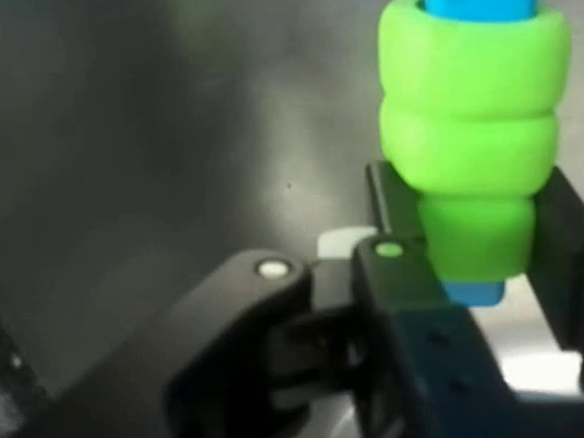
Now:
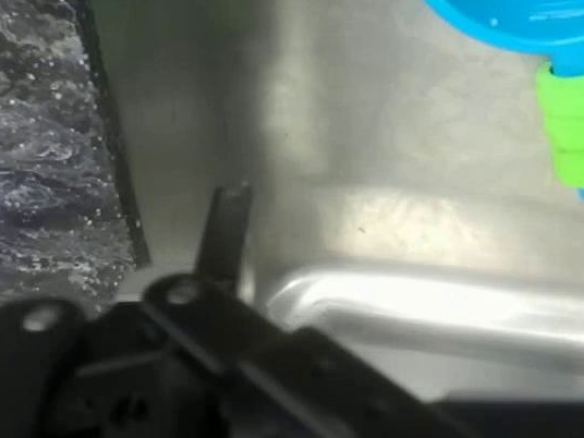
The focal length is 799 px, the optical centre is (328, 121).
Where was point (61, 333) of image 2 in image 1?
on the gripper
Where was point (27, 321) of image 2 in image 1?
on the gripper
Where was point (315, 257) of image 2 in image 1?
hidden
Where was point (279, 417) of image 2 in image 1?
on the gripper
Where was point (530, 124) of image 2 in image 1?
out of view
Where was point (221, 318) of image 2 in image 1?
on the gripper
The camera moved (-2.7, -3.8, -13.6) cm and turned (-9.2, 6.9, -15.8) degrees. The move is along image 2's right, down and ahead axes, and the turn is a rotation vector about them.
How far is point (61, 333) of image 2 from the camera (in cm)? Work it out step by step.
In image 1: it moves with the camera, so can't triangulate
Depth: about 10.4 cm
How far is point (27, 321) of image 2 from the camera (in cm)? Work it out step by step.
In image 1: it moves with the camera, so can't triangulate
Depth: about 10.5 cm
